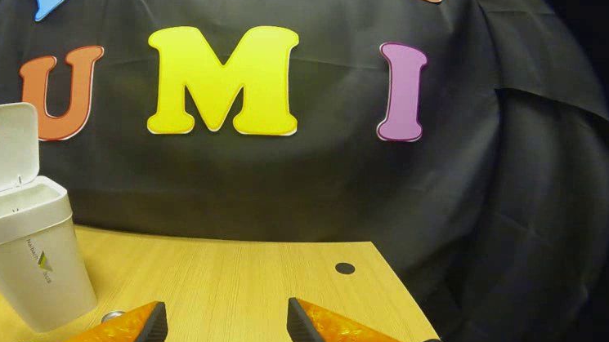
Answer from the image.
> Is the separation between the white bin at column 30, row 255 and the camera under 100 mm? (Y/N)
N
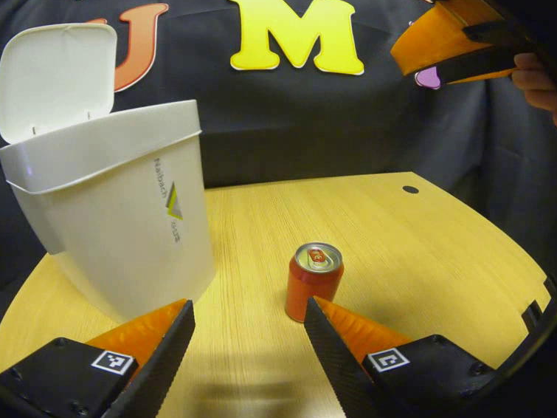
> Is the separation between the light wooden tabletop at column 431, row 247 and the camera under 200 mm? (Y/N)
N
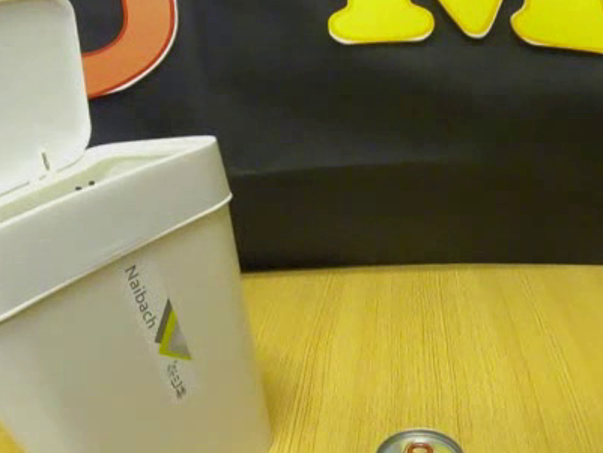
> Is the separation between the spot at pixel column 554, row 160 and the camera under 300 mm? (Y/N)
N
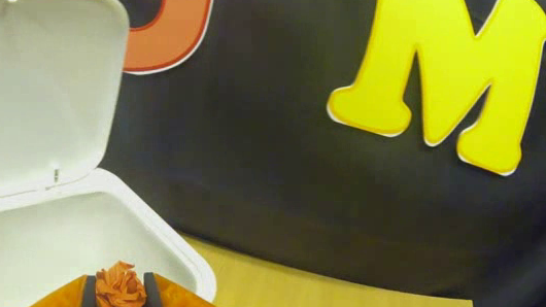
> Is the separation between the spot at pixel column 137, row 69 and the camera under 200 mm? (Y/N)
N
